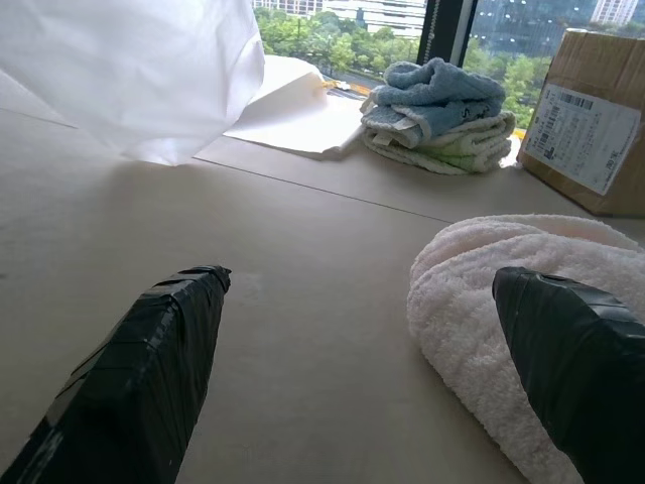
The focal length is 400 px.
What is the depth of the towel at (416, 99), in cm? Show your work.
True size ≈ 13.0 cm
Edges: (363, 121), (479, 75)
Size in the image = √((479 - 363)² + (121 - 75)²) = 125 px
Depth = focal length × true size / size in the image = 400 × 13.0 / 125 = 41.6 cm
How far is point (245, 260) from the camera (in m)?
0.249
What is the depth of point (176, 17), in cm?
28.6
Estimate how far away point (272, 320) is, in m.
0.205
